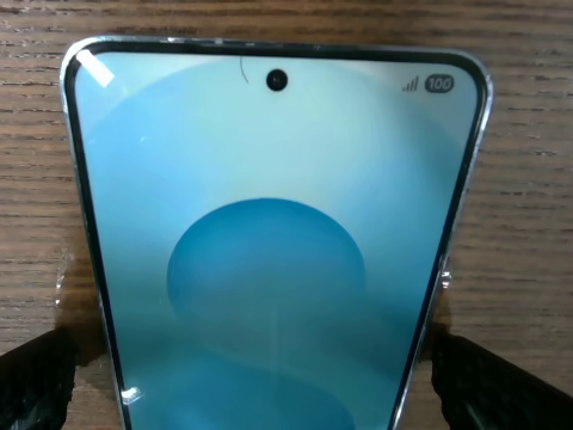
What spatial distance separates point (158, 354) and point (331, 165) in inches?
2.28

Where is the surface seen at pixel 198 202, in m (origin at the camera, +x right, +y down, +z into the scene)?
(-0.017, -0.002, 0.072)

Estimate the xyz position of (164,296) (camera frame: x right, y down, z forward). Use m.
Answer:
(-0.026, 0.017, 0.080)

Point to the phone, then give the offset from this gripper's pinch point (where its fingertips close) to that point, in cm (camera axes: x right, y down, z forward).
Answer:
[272,239], offset (0.5, -2.9, -1.9)

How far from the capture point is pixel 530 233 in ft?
0.295

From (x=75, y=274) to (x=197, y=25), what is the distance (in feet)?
0.195

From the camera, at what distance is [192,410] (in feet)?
0.313

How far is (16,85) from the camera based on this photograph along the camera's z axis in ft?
0.221

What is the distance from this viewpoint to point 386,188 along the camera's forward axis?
7.3 centimetres

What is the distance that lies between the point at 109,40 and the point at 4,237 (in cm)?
5.0

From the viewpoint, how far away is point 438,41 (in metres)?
0.071

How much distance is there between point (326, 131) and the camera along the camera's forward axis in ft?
0.222

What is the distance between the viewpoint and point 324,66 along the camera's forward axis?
6.3 cm

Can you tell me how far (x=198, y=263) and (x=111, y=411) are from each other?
0.062 meters

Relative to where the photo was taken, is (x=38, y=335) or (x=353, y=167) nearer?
(x=353, y=167)

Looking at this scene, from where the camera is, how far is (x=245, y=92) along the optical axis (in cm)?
6.4

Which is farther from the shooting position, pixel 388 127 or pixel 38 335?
pixel 38 335

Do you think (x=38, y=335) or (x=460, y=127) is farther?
(x=38, y=335)
